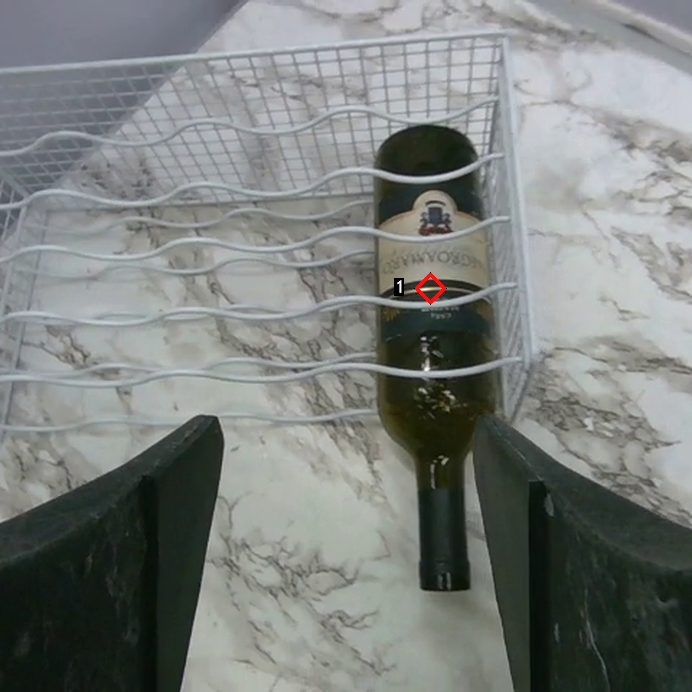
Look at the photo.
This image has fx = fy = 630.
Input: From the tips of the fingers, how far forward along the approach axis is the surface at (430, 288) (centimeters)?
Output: 18.7
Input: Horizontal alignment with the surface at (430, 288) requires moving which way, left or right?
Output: right
